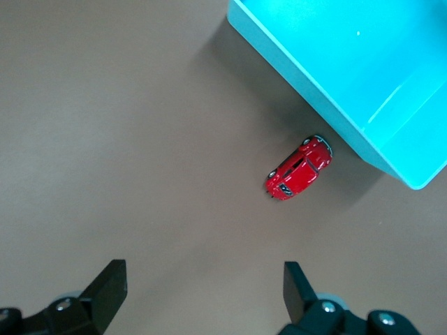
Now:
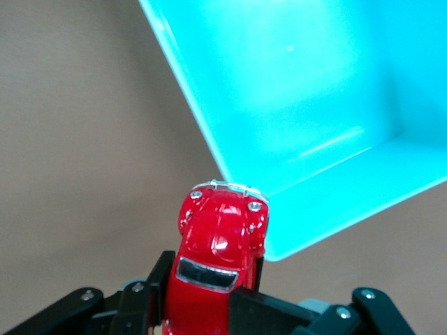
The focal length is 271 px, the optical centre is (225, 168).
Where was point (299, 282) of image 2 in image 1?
[424, 209]
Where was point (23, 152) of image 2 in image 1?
[200, 187]
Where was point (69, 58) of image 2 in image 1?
[212, 111]
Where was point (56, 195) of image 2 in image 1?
[229, 209]
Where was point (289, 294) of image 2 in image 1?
[419, 222]
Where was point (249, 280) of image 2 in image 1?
on the gripper
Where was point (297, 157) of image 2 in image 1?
[388, 112]
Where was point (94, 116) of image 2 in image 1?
[238, 143]
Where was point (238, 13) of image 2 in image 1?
[312, 28]
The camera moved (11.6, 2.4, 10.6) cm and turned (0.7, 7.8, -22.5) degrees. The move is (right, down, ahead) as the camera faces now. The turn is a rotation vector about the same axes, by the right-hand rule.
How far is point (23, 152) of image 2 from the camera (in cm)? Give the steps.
Same point in image 1: (200, 187)
Lens distortion: small
Corrected for the turn = (200, 187) rotated by (-0.7, -7.8, 22.5) degrees = (157, 172)
Disparity in x = 157 - 23 = 134 px
Pixels from centre = 157 - 225 = -68 px
Depth = (focal length × move right - pixels from centre × move ahead) / disparity = (271 × 11.6 - (-68) × 10.6) / 134 = (3143.6 - (-720.8)) / 134 = 3864.4 / 134 = 28.8 cm
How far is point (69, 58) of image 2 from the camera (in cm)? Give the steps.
Same point in image 1: (212, 111)
Lens distortion: small
Corrected for the turn = (212, 111) rotated by (-0.7, -7.8, 22.5) degrees = (198, 106)
Disparity in x = 198 - 69 = 129 px
Pixels from centre = 198 - 225 = -27 px
Depth = (focal length × move right - pixels from centre × move ahead) / disparity = (271 × 11.6 - (-27) × 10.6) / 129 = (3143.6 - (-286.2)) / 129 = 3429.8 / 129 = 26.6 cm
